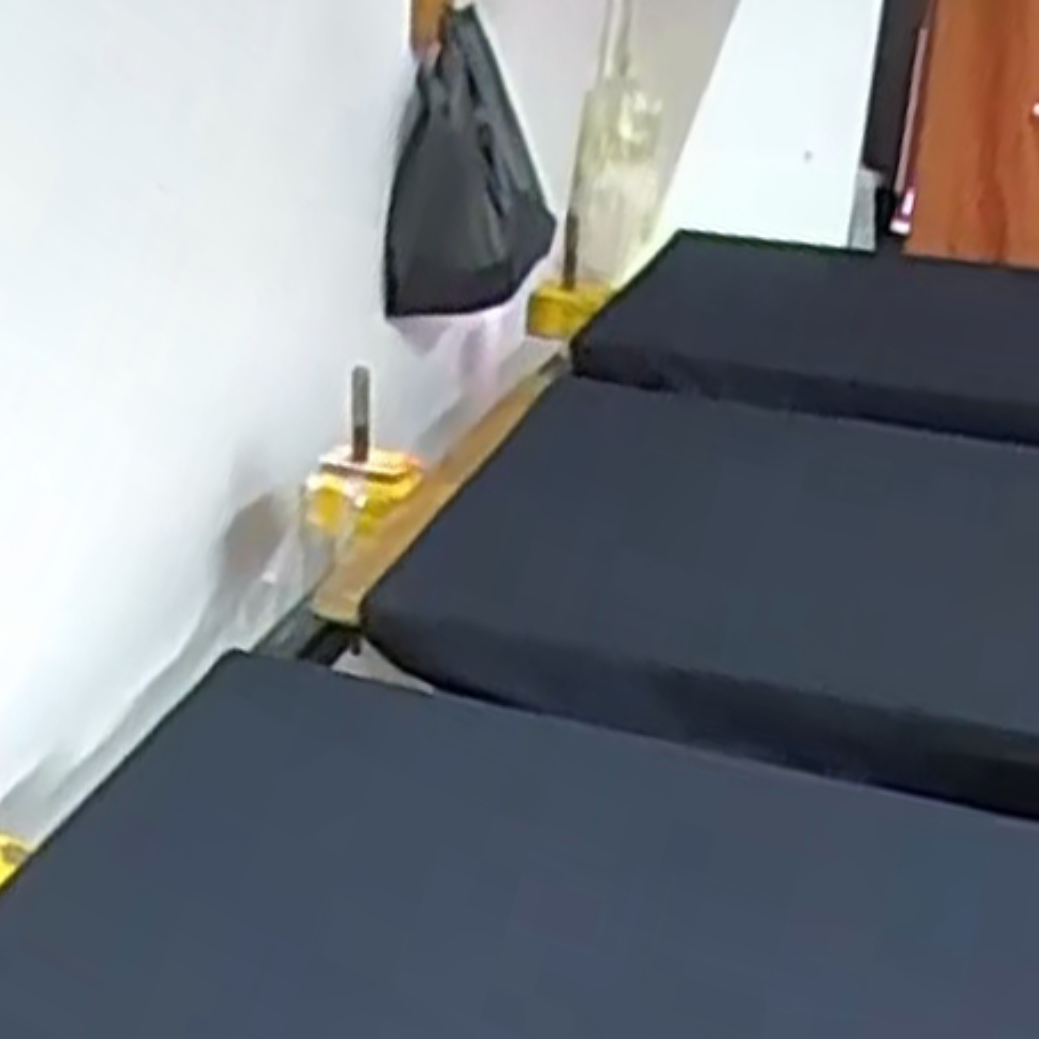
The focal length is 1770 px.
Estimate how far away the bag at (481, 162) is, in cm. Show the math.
Edge pixels: (471, 4), (453, 317)
True size ≈ 26.2 cm
Apparent size = √((471 − 453)² + (317 − 4)²) = 314 px
Distance = focal length × true size ÷ apparent size = 1770 × 26.2 ÷ 314 = 147.7 cm
